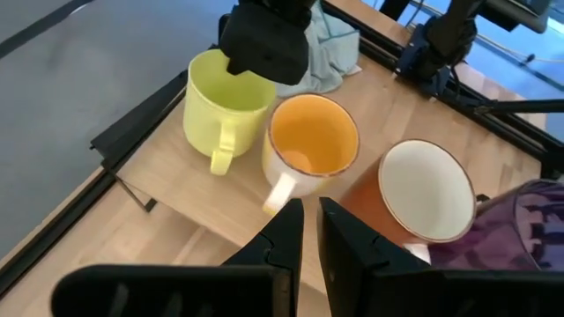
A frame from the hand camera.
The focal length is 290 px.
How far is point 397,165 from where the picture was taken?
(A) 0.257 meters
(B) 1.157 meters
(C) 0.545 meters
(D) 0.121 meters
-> (A) 0.257 meters
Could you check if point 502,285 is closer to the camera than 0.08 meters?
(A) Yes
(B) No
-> (A) Yes
